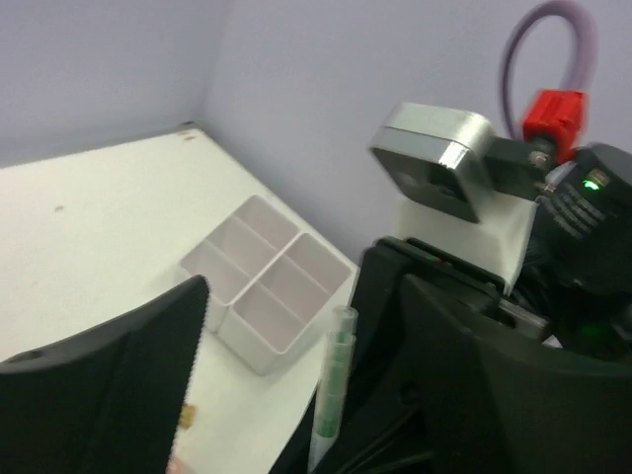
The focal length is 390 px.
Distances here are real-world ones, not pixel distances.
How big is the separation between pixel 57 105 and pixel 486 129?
0.72m

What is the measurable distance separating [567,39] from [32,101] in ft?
2.58

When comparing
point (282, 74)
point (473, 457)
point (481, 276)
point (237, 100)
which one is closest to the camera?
point (473, 457)

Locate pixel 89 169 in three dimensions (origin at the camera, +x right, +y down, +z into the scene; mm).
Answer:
(-400, -121, 655)

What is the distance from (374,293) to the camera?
0.16 meters

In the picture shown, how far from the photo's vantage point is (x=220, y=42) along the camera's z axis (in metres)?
0.81

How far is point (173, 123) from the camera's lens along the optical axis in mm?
867

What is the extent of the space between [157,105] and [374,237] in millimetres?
527

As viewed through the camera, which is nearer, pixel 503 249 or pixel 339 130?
pixel 503 249

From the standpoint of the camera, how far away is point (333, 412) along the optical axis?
15.1 cm

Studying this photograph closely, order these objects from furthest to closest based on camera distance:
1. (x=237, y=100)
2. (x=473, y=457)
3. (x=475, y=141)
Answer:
1. (x=237, y=100)
2. (x=475, y=141)
3. (x=473, y=457)

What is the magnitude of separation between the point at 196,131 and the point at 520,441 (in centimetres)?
90.5

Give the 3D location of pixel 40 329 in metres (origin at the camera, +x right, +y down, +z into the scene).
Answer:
(-0.334, 0.106, 0.452)

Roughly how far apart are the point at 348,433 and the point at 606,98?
59.2cm

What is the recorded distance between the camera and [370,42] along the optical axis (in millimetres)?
654

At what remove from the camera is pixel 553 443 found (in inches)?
2.46

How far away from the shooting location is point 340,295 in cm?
70.8

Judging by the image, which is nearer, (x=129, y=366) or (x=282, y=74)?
(x=129, y=366)

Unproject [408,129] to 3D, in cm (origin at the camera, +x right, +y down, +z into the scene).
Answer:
(3.1, -4.0, 13.9)

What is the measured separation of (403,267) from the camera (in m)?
0.16

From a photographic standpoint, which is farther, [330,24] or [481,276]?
[330,24]

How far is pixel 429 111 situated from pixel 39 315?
520 mm

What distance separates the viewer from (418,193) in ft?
0.52
